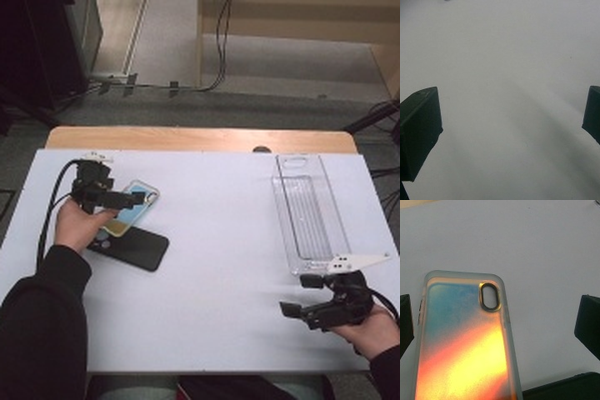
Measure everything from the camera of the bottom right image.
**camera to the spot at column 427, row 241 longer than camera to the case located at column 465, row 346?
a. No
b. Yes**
b. Yes

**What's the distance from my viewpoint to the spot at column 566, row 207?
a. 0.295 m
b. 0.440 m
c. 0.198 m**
a. 0.295 m

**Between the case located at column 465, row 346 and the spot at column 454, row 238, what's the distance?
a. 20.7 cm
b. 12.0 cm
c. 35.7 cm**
b. 12.0 cm

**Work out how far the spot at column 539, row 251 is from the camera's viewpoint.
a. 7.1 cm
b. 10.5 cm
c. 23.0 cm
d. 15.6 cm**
c. 23.0 cm

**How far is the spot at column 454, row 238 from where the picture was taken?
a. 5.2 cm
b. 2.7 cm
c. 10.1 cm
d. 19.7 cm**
d. 19.7 cm

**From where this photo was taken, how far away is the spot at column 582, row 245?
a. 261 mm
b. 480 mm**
a. 261 mm

